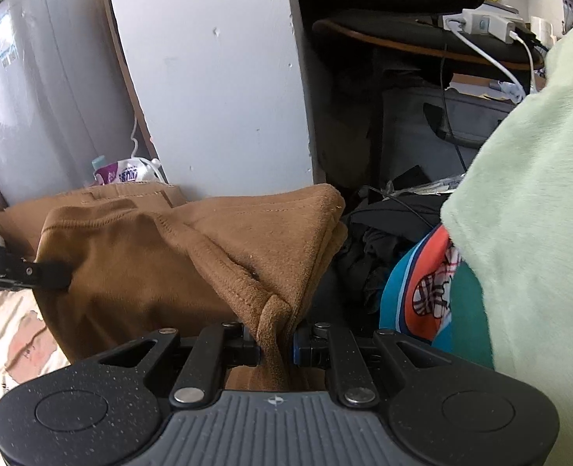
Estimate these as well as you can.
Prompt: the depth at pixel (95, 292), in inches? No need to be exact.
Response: 8 inches.

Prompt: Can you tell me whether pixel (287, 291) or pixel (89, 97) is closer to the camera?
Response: Pixel (287, 291).

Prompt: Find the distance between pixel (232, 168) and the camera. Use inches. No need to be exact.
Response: 19 inches.

